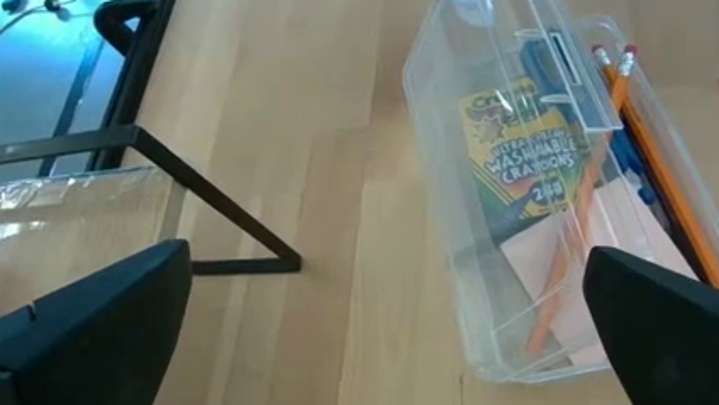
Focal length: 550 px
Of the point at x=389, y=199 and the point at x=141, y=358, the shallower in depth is the point at x=141, y=358.
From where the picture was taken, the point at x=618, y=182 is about 0.306m away.
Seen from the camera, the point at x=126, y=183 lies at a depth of 0.272m.
